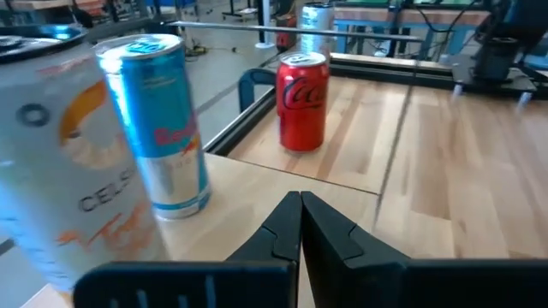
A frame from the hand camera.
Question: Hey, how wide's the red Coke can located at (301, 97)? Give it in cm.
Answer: 6.3 centimeters

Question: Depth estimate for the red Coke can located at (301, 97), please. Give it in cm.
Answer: 33.5 centimeters

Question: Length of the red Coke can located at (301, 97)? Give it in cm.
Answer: 12.7 centimeters

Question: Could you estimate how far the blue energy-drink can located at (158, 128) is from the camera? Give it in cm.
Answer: 18.2 centimeters

